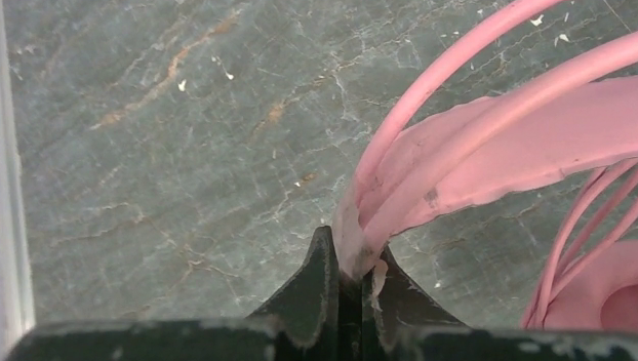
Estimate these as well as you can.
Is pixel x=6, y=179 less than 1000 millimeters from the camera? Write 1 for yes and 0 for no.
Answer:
1
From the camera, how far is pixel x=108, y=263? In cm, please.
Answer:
Approx. 42.1 centimeters
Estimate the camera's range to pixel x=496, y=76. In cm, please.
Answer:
Approx. 34.8 centimeters
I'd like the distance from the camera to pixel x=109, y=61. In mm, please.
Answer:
Approx. 447 millimeters
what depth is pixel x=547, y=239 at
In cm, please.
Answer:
Approx. 32.4 centimeters
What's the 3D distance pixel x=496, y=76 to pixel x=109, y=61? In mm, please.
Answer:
Approx. 361 millimeters
